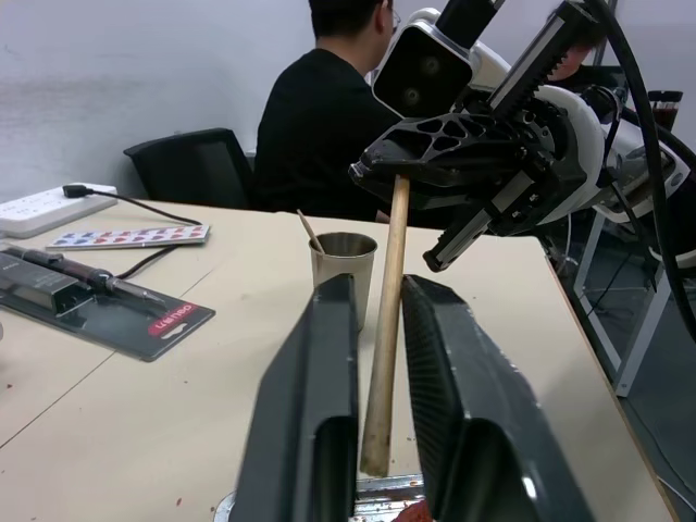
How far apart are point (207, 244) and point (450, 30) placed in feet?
1.602

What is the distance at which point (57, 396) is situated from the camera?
1.043 ft

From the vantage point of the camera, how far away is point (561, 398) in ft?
1.089

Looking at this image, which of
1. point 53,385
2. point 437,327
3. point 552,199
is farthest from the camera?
point 53,385

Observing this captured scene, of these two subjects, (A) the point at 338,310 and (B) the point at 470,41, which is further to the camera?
(B) the point at 470,41

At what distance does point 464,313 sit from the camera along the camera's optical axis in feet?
0.254

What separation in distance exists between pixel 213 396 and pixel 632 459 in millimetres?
295

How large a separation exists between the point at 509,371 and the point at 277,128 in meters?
0.907

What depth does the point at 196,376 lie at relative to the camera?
342 mm

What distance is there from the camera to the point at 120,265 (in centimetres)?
52.7

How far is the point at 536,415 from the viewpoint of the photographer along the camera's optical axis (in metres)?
0.062

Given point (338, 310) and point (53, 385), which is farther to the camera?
point (53, 385)

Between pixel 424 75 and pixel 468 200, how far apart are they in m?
0.071

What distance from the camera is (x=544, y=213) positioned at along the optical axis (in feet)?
0.602

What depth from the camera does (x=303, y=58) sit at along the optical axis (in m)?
0.901

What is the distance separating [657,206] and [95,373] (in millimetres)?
395

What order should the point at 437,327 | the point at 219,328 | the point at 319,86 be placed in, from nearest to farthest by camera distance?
1. the point at 437,327
2. the point at 219,328
3. the point at 319,86

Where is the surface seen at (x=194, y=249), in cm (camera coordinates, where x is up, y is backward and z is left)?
(1.9, -59.3, 21.1)

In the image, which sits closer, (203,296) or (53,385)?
(53,385)

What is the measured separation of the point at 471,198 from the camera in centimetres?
18.6

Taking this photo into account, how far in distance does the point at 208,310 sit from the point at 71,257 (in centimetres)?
25.6

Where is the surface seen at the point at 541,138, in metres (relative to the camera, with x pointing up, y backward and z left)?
(0.054, -0.185, -0.085)

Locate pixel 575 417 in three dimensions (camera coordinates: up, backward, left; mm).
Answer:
(-115, -314, -170)
